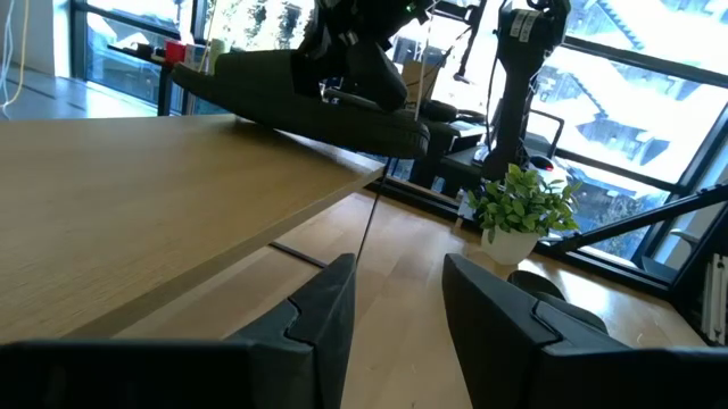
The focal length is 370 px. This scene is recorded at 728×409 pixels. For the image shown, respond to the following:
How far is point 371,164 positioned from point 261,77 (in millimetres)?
144

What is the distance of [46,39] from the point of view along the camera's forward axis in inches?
136.18

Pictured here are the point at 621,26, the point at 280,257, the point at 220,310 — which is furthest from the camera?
the point at 621,26

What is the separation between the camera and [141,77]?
3.502 m

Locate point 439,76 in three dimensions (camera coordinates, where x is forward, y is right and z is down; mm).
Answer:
(1344, 264, -484)

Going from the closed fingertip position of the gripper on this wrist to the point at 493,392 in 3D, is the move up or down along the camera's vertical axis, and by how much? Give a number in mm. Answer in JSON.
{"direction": "down", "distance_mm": 18}

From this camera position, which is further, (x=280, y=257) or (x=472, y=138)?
(x=472, y=138)

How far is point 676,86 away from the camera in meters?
2.604

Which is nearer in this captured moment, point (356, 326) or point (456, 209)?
point (356, 326)

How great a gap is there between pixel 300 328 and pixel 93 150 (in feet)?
0.815

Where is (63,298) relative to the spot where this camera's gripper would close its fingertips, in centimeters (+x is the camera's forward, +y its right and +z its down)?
(1.3, -11.2, 1.1)

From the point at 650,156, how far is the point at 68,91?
5.056m

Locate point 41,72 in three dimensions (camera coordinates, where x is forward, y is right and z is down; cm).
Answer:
(353.2, -316.1, -132.7)

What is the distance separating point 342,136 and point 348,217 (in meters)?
0.313

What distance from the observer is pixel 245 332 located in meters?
0.062

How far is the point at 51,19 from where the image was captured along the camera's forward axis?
3.425 meters

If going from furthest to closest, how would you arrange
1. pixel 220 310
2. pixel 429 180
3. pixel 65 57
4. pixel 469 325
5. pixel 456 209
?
pixel 65 57, pixel 429 180, pixel 456 209, pixel 220 310, pixel 469 325

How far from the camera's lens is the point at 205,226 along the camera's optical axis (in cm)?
19.1

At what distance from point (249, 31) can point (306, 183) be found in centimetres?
330.8

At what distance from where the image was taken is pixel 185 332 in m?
0.309

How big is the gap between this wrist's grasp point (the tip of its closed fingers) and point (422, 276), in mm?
421

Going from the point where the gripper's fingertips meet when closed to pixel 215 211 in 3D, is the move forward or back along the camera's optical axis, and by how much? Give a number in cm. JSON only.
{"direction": "forward", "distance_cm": 9.7}

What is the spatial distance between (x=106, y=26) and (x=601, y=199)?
4678 mm

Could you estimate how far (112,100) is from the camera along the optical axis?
350.7 centimetres

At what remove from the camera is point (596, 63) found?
2674 mm

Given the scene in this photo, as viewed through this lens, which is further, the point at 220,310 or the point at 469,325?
the point at 220,310

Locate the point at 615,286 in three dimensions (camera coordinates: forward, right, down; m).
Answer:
(0.691, 0.471, 0.148)
